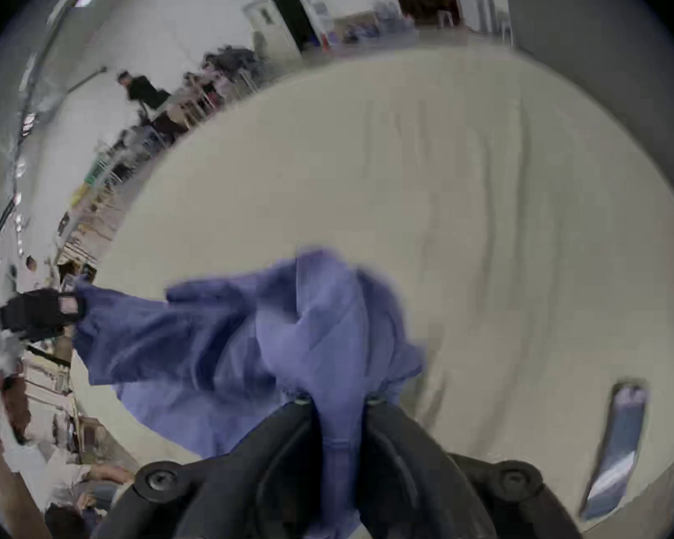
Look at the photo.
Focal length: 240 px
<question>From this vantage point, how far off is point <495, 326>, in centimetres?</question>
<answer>roughly 18.7 cm</answer>
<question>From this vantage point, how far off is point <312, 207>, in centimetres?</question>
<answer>roughly 34.1 cm</answer>
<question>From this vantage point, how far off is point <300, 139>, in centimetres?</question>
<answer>roughly 46.9 cm</answer>
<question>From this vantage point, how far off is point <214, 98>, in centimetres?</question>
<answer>roughly 381.6 cm</answer>
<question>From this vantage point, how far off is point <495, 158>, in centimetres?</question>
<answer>roughly 27.8 cm</answer>
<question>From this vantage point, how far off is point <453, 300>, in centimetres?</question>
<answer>roughly 21.4 cm</answer>
